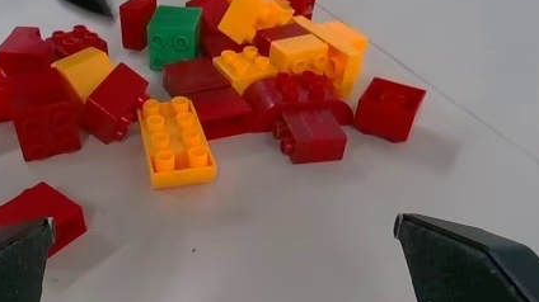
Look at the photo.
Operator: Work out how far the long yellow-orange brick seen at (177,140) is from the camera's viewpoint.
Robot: 25.5cm.
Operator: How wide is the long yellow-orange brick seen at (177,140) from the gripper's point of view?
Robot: 3.1cm.
